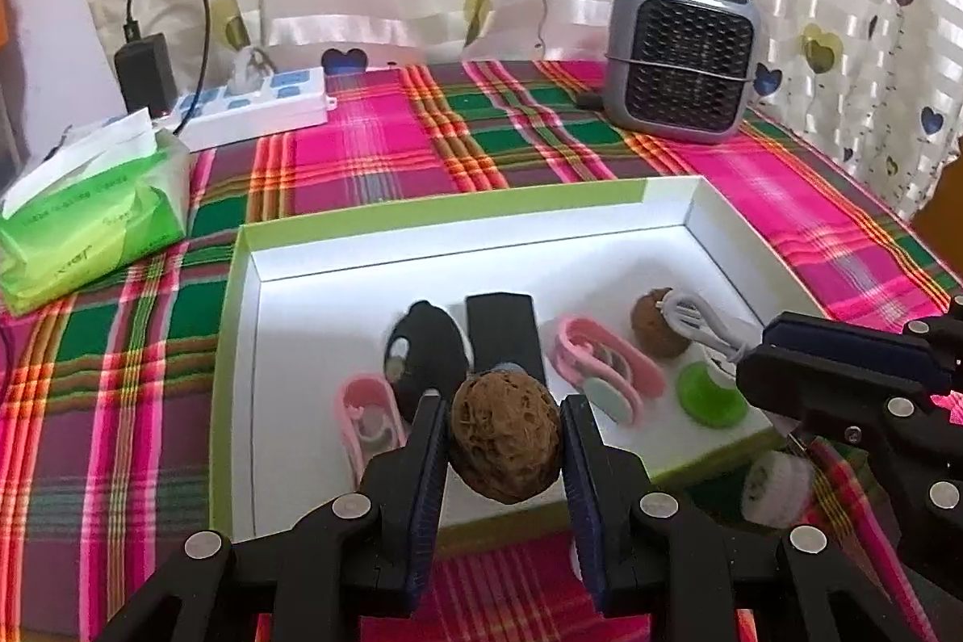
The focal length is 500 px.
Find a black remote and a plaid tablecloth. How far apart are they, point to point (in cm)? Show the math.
Black remote: pixel (503, 319), depth ≈ 19.0 cm
Plaid tablecloth: pixel (99, 463), depth ≈ 14.6 cm
Difference in the image plane ≈ 17.9 cm
Depth difference = 19.0 - 14.6 = 4.4 cm
Distance = sqrt(difference in the image plane^2 + depth difference^2) = sqrt(17.9^2 + 4.4^2) = 18.4 cm
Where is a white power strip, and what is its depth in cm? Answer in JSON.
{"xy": [261, 107], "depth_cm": 33.2}
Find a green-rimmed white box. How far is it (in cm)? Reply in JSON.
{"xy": [471, 211], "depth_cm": 23.3}
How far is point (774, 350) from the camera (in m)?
0.12
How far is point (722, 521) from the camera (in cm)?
15.4
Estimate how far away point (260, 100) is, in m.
0.34
